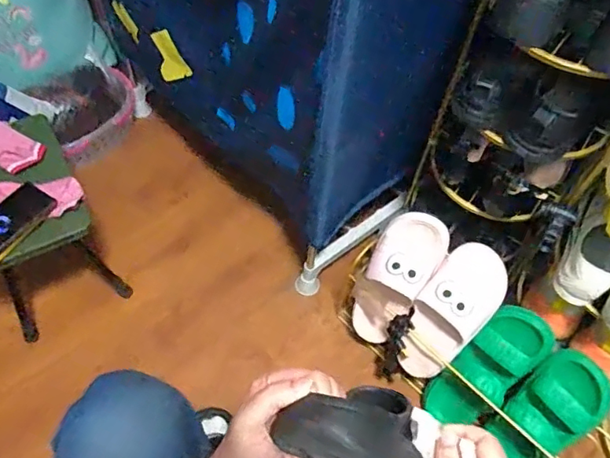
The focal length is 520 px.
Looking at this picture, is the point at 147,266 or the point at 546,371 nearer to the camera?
the point at 546,371

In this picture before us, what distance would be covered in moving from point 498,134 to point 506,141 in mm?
27

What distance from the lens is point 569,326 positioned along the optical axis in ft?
2.707

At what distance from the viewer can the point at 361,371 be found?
3.250ft

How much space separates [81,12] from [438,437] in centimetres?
115.0

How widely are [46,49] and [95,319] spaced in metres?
0.594

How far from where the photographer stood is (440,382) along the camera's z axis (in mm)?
897

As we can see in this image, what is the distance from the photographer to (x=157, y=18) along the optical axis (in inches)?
36.80

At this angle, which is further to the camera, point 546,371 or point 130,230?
point 130,230

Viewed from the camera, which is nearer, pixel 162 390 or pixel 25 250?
pixel 162 390

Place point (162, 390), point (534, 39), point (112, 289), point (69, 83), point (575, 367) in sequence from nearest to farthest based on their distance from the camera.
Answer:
1. point (162, 390)
2. point (534, 39)
3. point (575, 367)
4. point (112, 289)
5. point (69, 83)

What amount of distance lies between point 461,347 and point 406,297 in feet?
0.398

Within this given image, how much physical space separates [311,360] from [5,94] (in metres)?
0.772

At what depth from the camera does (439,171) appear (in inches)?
33.96

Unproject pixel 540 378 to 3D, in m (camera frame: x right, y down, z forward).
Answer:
(0.371, 0.236, 0.815)

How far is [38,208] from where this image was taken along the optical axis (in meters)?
0.821

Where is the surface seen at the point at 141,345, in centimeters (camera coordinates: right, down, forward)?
(-30.7, 21.9, 96.8)

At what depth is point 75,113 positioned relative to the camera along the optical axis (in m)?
1.137

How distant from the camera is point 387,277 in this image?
85.5 centimetres

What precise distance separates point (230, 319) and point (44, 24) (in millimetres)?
752

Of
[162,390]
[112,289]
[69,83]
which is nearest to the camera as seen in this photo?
[162,390]

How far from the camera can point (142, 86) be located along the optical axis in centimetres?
122.7

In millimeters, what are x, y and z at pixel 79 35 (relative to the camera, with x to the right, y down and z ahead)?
(-502, -430, 1152)
